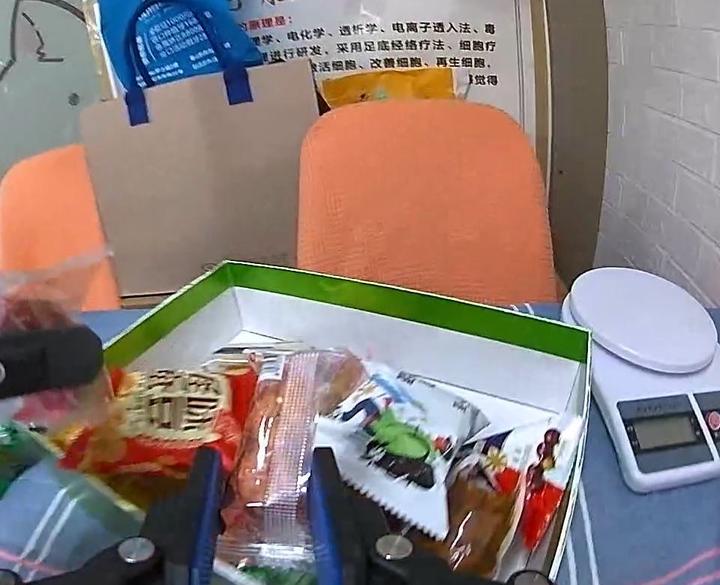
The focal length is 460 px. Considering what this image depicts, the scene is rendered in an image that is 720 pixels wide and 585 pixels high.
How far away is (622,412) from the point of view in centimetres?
25.7

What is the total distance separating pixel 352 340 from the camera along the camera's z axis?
33.8 cm

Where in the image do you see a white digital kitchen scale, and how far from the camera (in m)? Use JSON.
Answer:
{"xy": [650, 361], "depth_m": 0.278}

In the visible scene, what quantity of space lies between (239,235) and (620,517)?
0.692 metres

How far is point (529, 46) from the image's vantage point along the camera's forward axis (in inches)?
31.73

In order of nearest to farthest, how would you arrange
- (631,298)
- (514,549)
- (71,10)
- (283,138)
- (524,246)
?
(514,549) → (631,298) → (524,246) → (283,138) → (71,10)

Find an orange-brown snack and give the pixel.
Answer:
(283,466)

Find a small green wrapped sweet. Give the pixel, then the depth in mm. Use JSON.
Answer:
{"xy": [5, 451], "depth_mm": 225}

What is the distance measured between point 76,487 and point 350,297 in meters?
0.215

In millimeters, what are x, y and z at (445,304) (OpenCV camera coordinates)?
(54, 7, 290)

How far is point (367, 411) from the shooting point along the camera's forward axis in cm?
18.8

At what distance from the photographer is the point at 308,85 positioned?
26.58 inches

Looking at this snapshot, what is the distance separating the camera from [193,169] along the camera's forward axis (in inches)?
27.93

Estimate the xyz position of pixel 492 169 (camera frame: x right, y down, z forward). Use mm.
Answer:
(189, -171, 614)

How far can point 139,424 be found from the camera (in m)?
0.196

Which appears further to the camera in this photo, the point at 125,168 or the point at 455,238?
the point at 125,168

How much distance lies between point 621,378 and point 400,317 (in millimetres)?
165

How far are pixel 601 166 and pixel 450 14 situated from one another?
17.30 inches

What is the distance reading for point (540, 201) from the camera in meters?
0.615

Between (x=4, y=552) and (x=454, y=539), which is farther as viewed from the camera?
(x=4, y=552)
